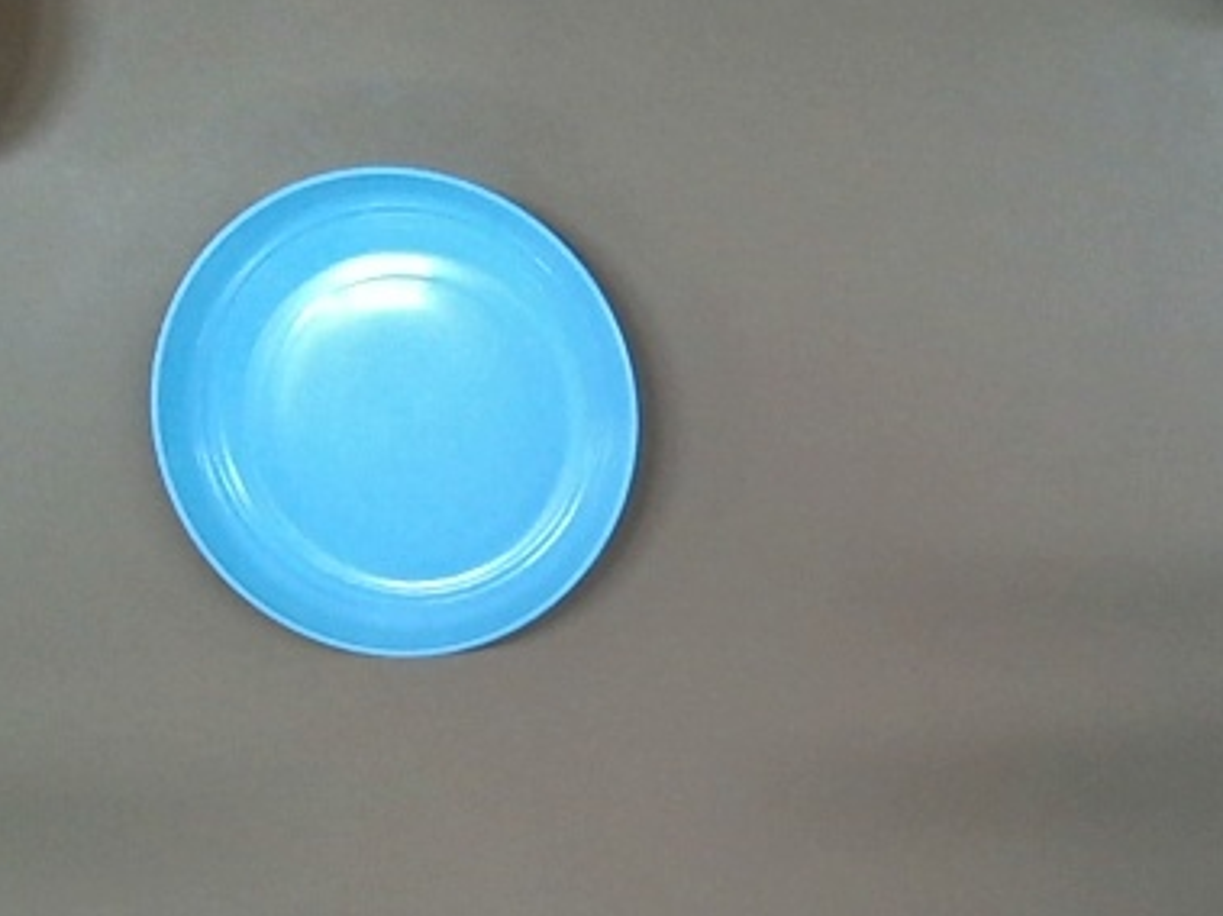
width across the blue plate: 20 cm
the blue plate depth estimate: 52 cm
